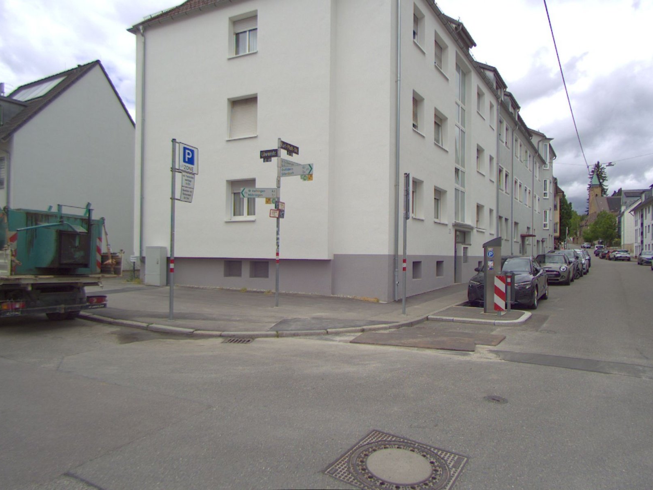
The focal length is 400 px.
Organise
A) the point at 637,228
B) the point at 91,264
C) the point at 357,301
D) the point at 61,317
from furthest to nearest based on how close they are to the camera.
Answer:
the point at 637,228 → the point at 357,301 → the point at 61,317 → the point at 91,264

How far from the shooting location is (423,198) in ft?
46.4

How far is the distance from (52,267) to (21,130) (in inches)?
624

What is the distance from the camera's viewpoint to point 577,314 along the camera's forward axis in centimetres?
973

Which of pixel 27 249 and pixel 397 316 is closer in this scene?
pixel 27 249

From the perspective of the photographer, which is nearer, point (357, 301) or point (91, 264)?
point (91, 264)

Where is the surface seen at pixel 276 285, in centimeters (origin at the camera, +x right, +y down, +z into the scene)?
(-170, 131, 1343)

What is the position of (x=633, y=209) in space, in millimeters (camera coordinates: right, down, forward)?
(52183, -5799, 69178)

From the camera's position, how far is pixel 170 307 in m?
9.71

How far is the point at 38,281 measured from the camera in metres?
7.30

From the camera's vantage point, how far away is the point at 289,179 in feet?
42.7

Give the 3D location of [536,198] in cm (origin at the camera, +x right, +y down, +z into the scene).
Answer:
(1947, -417, 3765)

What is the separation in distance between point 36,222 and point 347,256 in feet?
26.2

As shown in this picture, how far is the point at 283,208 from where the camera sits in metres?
13.1

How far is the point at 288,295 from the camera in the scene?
39.9 ft

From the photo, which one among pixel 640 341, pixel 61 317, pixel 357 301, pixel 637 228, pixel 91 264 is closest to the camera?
pixel 640 341

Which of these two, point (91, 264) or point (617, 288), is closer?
point (91, 264)

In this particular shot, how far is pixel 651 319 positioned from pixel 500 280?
3314mm

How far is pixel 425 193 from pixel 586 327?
725 cm

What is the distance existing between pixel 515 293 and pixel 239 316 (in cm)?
699

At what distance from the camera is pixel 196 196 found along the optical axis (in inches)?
570

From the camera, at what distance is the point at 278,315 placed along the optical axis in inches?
342

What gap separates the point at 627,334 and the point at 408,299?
516 cm
